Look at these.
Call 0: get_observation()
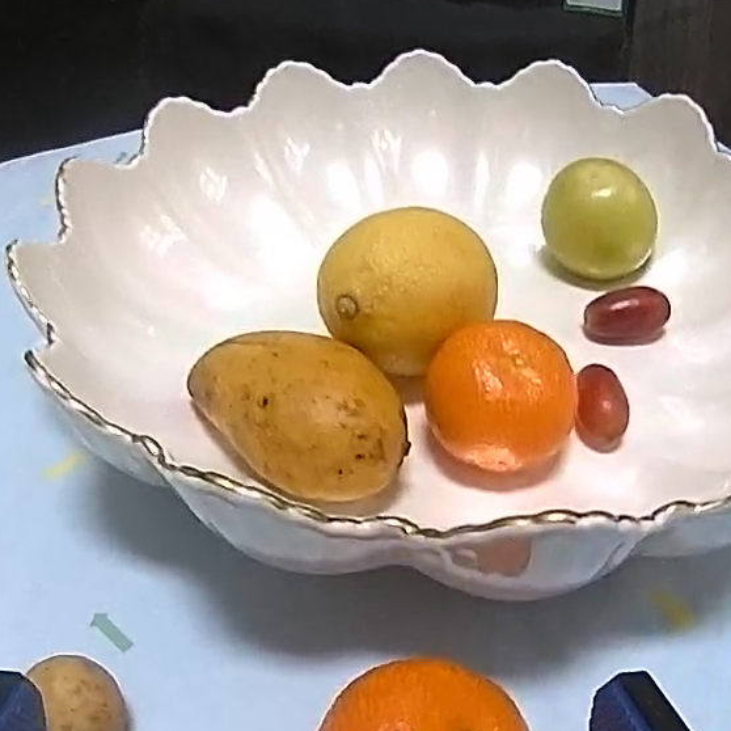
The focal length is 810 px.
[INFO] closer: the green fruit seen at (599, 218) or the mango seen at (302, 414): The mango.
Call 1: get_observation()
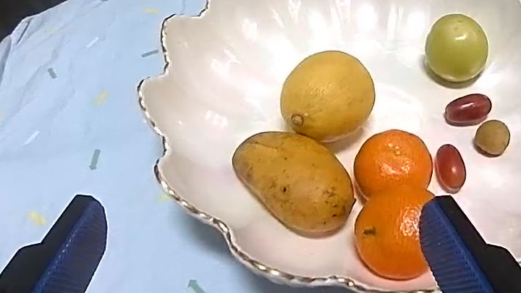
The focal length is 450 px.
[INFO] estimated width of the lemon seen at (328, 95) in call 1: 5.5 centimeters.
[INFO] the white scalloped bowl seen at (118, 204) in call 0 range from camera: 27.9 centimeters.
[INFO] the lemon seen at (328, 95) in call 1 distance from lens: 24.8 centimeters.
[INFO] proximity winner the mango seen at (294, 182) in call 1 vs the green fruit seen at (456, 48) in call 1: The mango.
